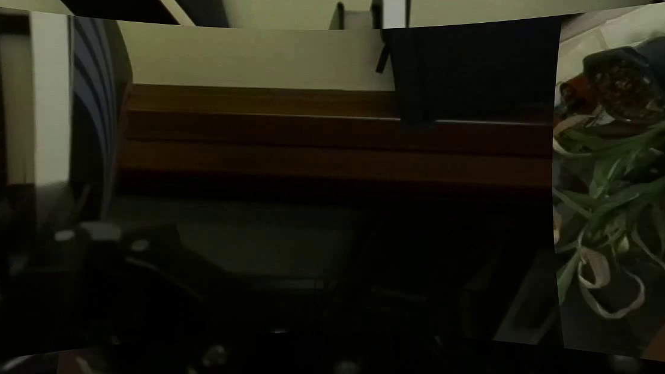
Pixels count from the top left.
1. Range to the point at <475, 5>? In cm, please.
33.4
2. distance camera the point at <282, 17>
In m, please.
0.379
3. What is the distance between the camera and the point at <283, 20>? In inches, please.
15.0
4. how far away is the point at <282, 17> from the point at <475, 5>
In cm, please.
15.8
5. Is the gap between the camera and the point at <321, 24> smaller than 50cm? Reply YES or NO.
YES.
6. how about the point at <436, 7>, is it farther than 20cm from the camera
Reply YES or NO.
YES.
